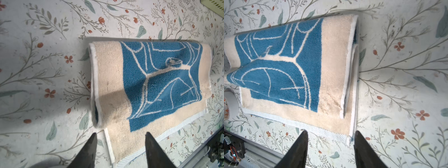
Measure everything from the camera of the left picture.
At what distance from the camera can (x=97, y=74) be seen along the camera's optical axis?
14.2 centimetres

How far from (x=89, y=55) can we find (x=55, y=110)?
9.4 cm

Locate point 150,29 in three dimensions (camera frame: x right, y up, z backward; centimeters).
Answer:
(9.2, 12.1, -21.4)

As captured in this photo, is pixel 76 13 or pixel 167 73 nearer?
pixel 76 13

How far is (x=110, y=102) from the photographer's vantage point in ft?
0.47

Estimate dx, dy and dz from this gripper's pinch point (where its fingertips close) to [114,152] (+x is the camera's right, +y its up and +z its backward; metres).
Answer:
(-0.002, -0.069, -0.084)

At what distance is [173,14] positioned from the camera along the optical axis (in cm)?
24.3

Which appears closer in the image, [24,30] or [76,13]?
[24,30]

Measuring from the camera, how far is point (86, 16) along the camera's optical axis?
16.4cm

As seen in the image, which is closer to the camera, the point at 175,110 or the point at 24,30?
the point at 24,30

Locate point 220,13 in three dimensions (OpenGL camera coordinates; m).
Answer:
(0.422, 0.255, -0.324)

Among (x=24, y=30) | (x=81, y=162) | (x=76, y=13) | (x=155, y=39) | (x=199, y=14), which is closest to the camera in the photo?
(x=81, y=162)

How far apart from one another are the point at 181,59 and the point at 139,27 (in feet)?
0.39

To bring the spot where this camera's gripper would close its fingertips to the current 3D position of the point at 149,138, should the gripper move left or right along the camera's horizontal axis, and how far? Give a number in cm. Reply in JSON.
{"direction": "right", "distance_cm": 2.5}

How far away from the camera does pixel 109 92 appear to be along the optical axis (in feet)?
0.49

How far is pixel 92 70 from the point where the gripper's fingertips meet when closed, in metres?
0.09

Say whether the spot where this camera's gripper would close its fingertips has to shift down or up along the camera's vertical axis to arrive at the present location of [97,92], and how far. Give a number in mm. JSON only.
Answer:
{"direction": "up", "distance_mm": 39}

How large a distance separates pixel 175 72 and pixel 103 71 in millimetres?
157

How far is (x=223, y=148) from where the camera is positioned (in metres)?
0.32

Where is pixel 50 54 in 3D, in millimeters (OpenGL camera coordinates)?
(-88, 40, -147)

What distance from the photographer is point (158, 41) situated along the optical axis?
0.730 feet

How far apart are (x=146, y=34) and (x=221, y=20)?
0.42m

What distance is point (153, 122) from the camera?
0.687 feet

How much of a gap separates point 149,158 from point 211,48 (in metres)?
0.46

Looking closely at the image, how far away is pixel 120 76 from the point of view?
0.16 meters

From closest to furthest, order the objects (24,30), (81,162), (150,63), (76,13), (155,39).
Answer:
(81,162), (24,30), (76,13), (150,63), (155,39)

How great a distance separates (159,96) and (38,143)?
0.677 feet
